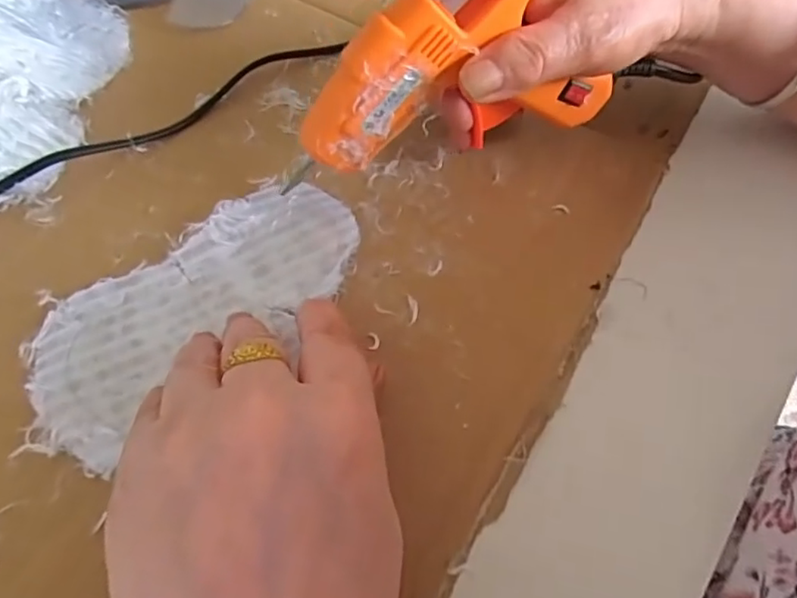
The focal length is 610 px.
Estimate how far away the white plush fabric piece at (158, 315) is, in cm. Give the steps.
Edges: (29, 446), (348, 209)
True span: about 16.0 cm
Apparent span = sqrt((348 - 29)^2 + (446 - 209)^2) = 397 px
Distance from the camera = focal length * true span / apparent span = 610 * 16.0 / 397 = 24.6 cm
